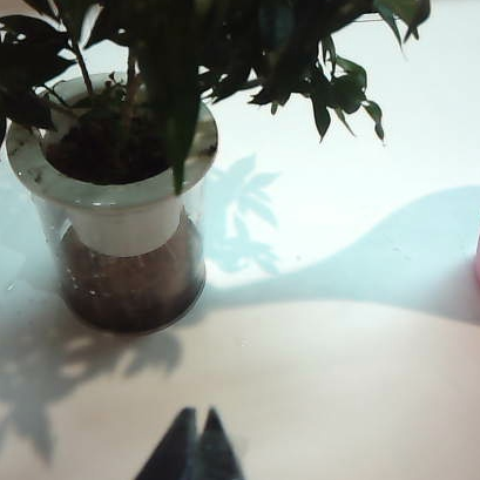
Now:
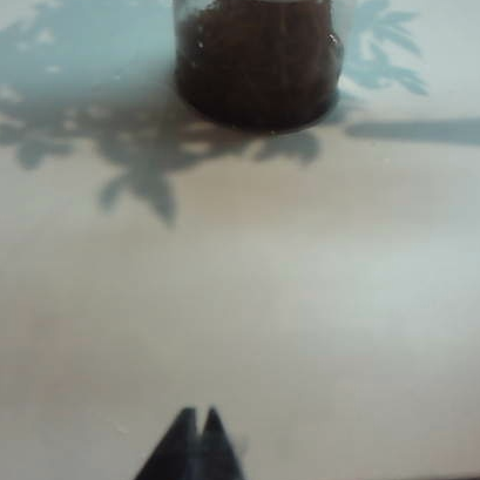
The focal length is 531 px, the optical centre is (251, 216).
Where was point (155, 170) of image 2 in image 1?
[37, 403]
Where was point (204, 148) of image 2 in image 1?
[81, 369]
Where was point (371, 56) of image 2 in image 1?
[234, 233]
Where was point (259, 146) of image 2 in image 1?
[130, 357]
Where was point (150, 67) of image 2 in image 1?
[36, 276]
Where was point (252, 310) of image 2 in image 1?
out of view
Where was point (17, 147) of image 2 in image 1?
out of view
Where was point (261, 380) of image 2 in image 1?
out of view
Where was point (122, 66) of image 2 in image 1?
[10, 278]
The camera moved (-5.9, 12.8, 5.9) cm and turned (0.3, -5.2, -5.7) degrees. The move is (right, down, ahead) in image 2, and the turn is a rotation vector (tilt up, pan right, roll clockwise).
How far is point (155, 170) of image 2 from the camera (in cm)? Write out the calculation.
Match in image 1: (37, 403)
Lens distortion: small
With the camera's turn undone = (37, 403) rotated by (-0.3, 5.2, 5.7) degrees = (74, 381)
Shift in y = 381 − 170 = 211 px
Pixels from centre = 381 − 216 = 165 px
Depth = (focal length × move down − pixels from centre × move ahead) ÷ shift = (531 × 12.8 − 165 × 5.9) ÷ 211 = (6796.8 − 973.5) ÷ 211 = 5823.3 ÷ 211 = 27.6 cm
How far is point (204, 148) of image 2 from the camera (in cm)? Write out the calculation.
Match in image 1: (81, 369)
Lens distortion: small
With the camera's turn undone = (81, 369) rotated by (-0.3, 5.2, 5.7) degrees = (119, 353)
Shift in y = 353 − 148 = 205 px
Pixels from centre = 353 − 216 = 137 px
Depth = (focal length × move down − pixels from centre × move ahead) ÷ shift = (531 × 12.8 − 137 × 5.9) ÷ 205 = (6796.8 − 808.3) ÷ 205 = 5988.5 ÷ 205 = 29.2 cm
